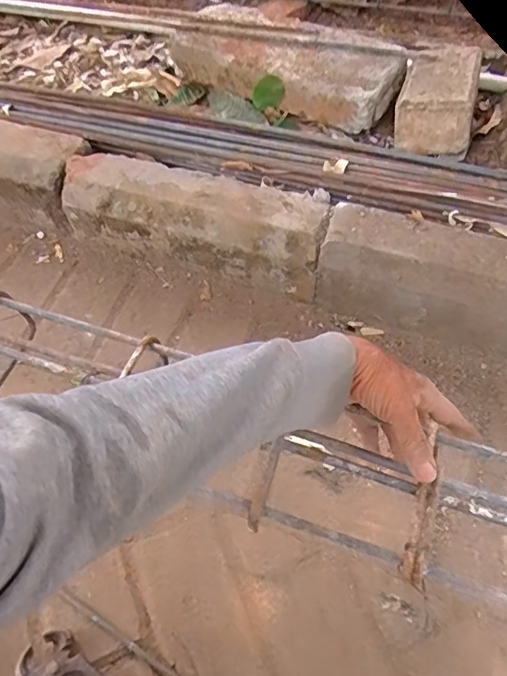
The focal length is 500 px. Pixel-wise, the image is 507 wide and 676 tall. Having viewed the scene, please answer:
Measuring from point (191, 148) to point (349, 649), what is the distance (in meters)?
0.683

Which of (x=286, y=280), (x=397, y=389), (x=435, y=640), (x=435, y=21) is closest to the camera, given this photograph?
(x=397, y=389)

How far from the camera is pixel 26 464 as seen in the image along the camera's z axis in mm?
242

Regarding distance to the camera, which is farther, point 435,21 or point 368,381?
point 435,21

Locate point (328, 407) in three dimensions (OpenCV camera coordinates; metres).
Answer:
(0.066, 0.061, 0.436)

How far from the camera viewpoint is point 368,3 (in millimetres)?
1344

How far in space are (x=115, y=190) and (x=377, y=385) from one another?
0.488 m

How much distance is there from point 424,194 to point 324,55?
0.988 ft

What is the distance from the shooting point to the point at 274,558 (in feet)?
1.811

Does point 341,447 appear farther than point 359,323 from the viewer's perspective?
No

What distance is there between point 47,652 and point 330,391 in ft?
1.296

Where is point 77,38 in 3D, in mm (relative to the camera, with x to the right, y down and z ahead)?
(-362, -616, 1028)

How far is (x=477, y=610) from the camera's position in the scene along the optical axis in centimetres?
51.4

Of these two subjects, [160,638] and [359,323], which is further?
[359,323]

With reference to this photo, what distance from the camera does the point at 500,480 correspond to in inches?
23.20

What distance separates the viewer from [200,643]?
1.666 feet

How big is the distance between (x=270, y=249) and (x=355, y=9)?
1.087 metres

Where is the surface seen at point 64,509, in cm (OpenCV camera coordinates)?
(-9.6, 8.7, 25.4)

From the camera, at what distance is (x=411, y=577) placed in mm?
394

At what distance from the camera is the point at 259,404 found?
1.185 ft

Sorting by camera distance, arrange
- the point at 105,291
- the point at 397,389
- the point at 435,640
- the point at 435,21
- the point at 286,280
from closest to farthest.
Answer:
the point at 397,389, the point at 435,640, the point at 286,280, the point at 105,291, the point at 435,21

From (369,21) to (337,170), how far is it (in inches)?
37.70

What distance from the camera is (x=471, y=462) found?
0.598 metres
